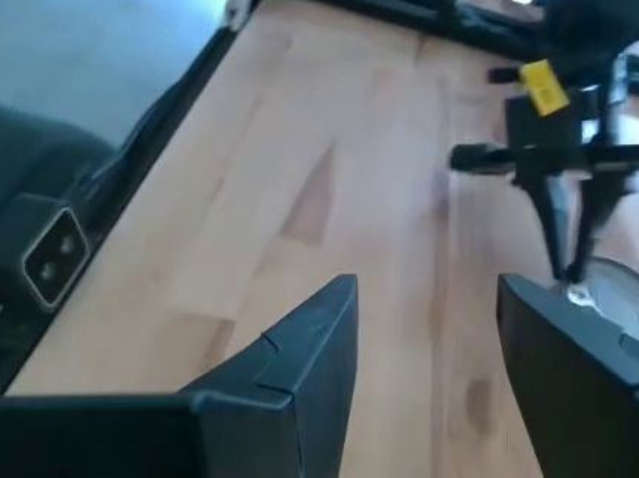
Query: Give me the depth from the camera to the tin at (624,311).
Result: The camera is 15 inches from the tin at (624,311).
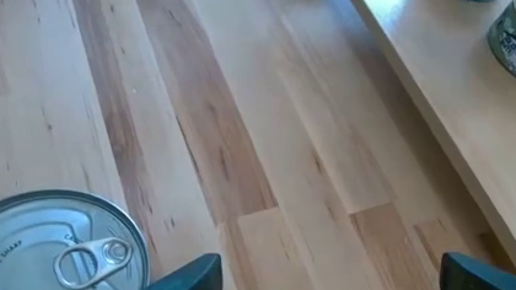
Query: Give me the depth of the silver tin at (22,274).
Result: The camera is 7 inches from the silver tin at (22,274).
